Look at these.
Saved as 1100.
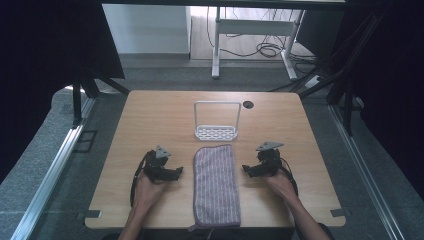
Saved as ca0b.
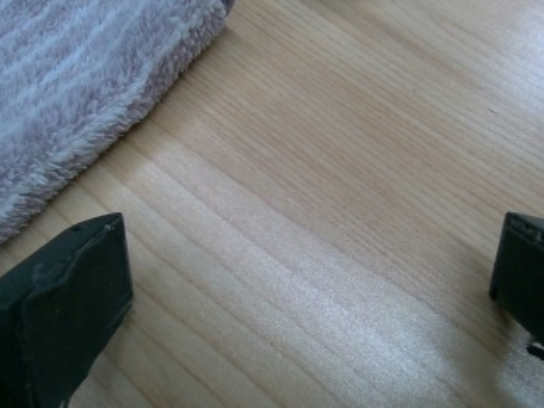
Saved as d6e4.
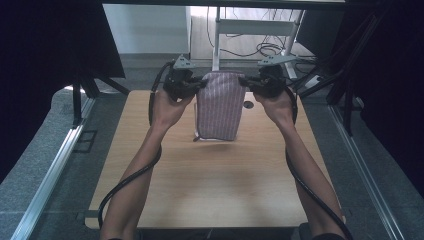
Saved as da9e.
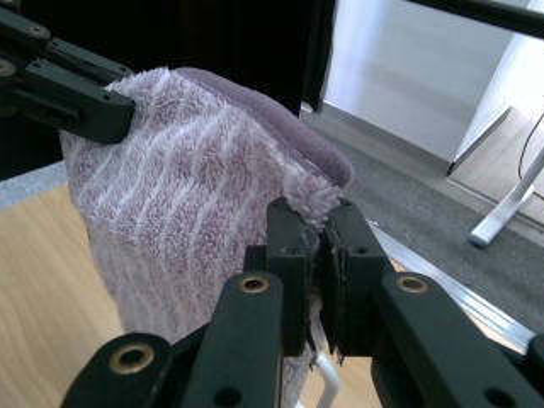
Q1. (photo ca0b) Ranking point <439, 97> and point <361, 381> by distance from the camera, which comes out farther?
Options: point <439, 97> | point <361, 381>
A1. point <439, 97>

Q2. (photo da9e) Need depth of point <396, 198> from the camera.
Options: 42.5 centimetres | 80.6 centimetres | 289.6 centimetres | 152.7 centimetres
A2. 152.7 centimetres

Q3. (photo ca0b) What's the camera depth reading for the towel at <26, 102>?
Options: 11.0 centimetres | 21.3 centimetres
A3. 11.0 centimetres

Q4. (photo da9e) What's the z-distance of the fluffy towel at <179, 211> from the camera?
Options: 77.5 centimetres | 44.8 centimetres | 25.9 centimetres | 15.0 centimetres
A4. 15.0 centimetres

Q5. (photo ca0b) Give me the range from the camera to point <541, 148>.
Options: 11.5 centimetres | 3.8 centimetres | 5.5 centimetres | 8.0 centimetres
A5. 11.5 centimetres

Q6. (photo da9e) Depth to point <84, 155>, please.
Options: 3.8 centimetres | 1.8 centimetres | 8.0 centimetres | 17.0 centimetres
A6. 17.0 centimetres

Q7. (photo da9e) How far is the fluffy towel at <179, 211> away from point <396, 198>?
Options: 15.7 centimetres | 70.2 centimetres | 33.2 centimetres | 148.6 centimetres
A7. 148.6 centimetres

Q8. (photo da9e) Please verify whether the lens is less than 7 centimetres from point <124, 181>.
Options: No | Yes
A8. No

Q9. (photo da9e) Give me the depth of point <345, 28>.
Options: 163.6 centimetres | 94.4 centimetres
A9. 163.6 centimetres

